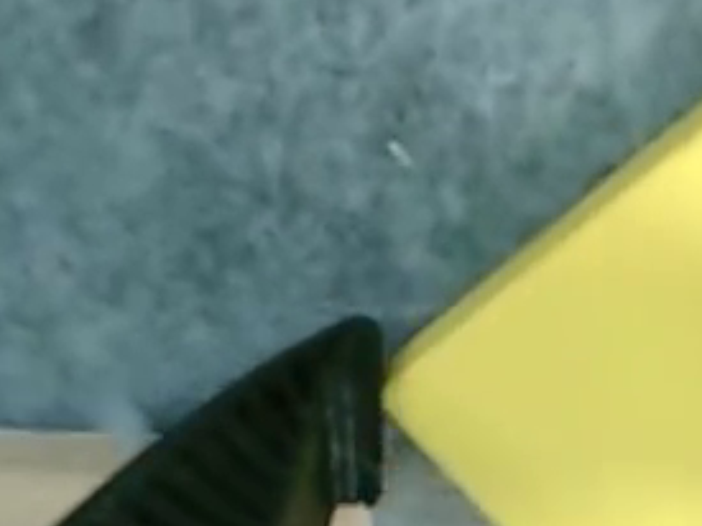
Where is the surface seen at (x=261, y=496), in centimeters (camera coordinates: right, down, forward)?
(-0.7, 1.9, 10.0)

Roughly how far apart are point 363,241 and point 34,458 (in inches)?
1.60

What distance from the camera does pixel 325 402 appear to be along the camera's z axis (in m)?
0.111

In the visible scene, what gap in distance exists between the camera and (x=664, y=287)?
0.357 ft

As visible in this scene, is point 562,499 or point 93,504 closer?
point 93,504

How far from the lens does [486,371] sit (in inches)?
4.56

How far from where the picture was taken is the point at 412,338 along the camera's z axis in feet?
0.398

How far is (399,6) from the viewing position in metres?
0.109

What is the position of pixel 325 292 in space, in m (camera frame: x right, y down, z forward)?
(-0.003, 0.003, 0.121)

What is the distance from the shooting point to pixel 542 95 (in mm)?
110

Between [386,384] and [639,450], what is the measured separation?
0.026m

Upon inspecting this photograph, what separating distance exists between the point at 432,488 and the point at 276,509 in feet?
0.107

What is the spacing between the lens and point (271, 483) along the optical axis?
10.1 cm

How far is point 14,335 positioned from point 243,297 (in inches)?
1.01

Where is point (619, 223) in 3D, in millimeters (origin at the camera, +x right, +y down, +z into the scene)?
(25, -4, 107)

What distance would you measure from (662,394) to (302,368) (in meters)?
0.035

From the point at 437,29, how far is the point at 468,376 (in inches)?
1.37

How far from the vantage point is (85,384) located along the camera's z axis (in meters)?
0.129

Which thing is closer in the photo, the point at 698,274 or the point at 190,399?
the point at 698,274

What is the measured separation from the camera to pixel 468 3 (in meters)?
0.108
